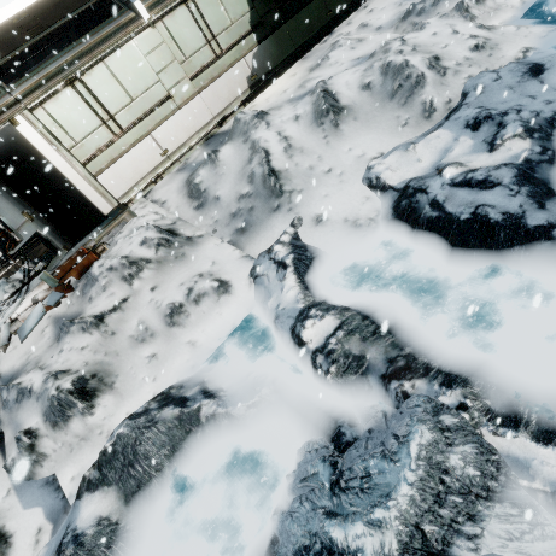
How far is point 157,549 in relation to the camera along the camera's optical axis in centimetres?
480

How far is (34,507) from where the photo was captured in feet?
19.3

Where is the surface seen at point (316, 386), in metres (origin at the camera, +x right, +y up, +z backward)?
(0.54, -1.50, -5.17)

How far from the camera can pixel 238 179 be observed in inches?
354

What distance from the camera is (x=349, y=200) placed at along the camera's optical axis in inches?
292

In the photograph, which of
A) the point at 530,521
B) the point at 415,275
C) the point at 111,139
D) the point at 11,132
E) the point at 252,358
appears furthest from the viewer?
the point at 111,139

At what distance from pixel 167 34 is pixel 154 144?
2652mm

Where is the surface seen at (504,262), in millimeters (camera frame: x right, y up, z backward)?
(2979, 196, -4812)

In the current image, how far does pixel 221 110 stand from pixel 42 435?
365 inches

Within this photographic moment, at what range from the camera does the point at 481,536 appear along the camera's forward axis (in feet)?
9.73

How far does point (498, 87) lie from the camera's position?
23.9 ft

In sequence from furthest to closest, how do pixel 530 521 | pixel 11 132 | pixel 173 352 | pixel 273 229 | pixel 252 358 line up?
pixel 11 132 → pixel 273 229 → pixel 173 352 → pixel 252 358 → pixel 530 521

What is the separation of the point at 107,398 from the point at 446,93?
28.7 feet

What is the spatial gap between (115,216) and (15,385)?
4704 millimetres

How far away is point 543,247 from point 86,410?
7147mm

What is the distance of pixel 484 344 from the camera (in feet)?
14.4

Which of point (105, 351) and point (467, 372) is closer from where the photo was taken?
point (467, 372)

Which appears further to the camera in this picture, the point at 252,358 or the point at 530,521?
the point at 252,358

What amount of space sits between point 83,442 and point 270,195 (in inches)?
219

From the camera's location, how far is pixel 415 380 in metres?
4.13

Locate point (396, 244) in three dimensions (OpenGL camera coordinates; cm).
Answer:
(198, 54, -628)

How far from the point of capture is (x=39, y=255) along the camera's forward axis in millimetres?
13078

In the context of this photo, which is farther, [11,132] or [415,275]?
[11,132]
